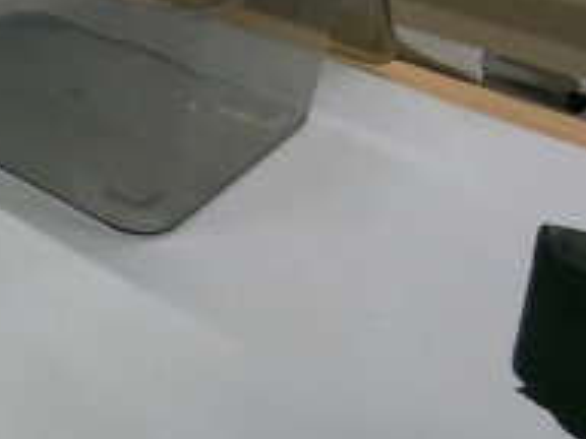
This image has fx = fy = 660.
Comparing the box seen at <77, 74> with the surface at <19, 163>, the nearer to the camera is the box seen at <77, 74>.
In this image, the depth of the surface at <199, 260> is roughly 269 millimetres.
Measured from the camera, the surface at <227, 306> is 251 millimetres away.
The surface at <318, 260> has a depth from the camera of 287 millimetres.
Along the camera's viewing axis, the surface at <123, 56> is 227 millimetres out.
